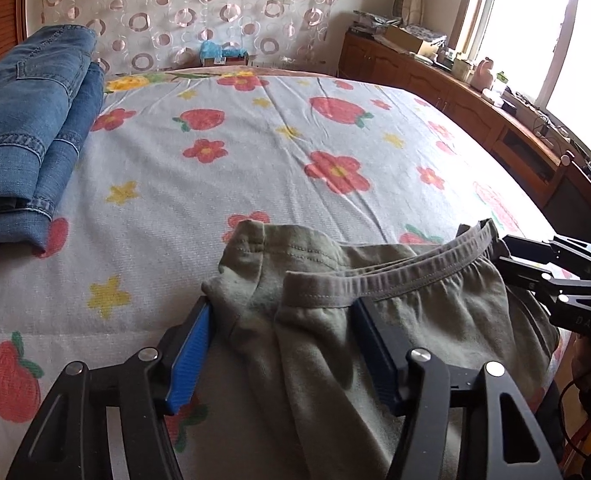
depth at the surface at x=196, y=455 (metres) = 0.078
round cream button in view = no
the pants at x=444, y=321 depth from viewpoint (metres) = 0.122
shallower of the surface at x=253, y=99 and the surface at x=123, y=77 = surface at x=253, y=99
